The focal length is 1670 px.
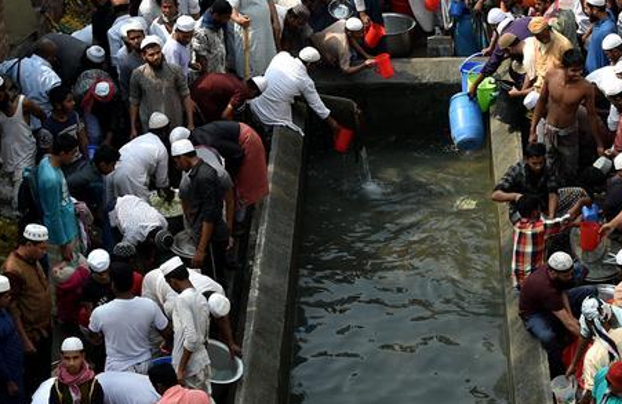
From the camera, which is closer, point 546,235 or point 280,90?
point 546,235

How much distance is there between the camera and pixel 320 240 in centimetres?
1568

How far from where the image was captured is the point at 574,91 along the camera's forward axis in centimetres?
1389

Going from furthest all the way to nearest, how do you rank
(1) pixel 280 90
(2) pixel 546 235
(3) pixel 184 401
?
(1) pixel 280 90 > (2) pixel 546 235 > (3) pixel 184 401

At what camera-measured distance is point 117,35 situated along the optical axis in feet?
50.3

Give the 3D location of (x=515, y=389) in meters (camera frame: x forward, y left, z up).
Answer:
(12.84, -1.57, -1.45)

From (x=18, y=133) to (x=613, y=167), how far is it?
5017 millimetres

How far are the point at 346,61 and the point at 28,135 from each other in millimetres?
3993

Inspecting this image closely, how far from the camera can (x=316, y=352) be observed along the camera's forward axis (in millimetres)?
14008

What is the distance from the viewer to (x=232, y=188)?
13928 mm

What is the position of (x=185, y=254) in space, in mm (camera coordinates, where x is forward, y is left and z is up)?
(13429, 999, -418)

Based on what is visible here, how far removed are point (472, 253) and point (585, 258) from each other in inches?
76.5

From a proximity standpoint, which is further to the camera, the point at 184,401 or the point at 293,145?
the point at 293,145

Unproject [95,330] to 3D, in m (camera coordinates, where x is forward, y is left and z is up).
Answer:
(11.76, 1.49, -0.89)

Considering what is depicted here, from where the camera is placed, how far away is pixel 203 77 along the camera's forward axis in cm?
1514

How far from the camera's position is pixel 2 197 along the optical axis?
49.1 ft

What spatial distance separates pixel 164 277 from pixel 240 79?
4447 mm

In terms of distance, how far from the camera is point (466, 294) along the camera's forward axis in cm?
1461

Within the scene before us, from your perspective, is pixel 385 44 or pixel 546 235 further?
pixel 385 44

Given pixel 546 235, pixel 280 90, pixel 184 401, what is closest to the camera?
pixel 184 401

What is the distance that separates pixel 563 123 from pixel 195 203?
319cm

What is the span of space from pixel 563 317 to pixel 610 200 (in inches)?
51.7

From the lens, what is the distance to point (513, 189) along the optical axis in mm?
13563
